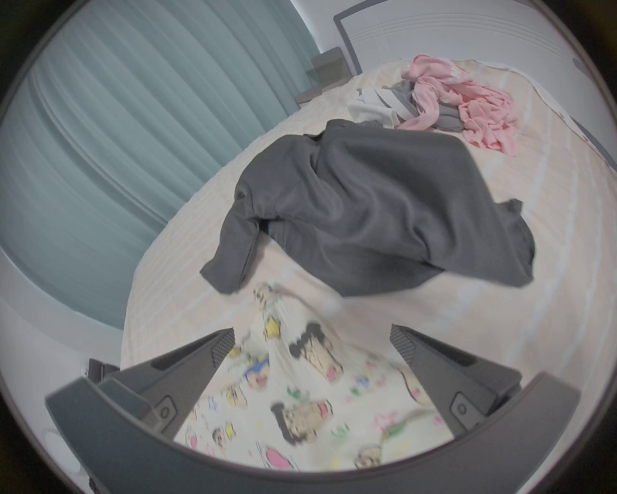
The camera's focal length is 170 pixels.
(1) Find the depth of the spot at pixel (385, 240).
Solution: 12.3 centimetres
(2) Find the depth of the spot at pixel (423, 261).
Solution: 13.7 centimetres
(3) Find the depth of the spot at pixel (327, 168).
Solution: 16.5 centimetres
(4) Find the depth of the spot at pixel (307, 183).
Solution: 18.1 centimetres
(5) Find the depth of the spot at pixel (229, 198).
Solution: 47.6 centimetres
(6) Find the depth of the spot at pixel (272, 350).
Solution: 15.5 centimetres
